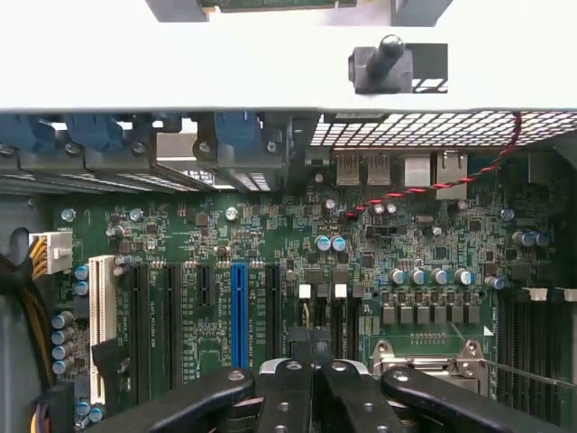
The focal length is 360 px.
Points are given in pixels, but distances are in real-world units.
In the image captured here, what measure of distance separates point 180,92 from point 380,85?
0.038m

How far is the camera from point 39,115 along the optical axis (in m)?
0.096

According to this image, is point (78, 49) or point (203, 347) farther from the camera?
point (203, 347)

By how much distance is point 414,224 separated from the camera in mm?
219

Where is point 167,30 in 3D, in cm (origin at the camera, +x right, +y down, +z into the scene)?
(-2.3, -3.6, 6.7)

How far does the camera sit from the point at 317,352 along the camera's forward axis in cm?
12.2

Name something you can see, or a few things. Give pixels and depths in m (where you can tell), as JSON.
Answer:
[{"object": "board", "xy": [270, 234], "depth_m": 0.219}, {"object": "red wire", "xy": [434, 187]}]

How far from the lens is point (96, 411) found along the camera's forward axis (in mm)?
211

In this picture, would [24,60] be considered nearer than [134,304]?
Yes

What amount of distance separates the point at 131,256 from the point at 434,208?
18.9cm

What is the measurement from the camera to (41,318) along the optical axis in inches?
8.08

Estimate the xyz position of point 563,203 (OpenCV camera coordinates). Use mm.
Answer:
(173, -11, 221)

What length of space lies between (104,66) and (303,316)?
17.8cm

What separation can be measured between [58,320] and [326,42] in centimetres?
22.3

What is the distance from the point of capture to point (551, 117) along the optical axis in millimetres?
128

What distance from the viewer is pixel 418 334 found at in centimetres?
22.0

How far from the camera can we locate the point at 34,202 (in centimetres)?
21.0
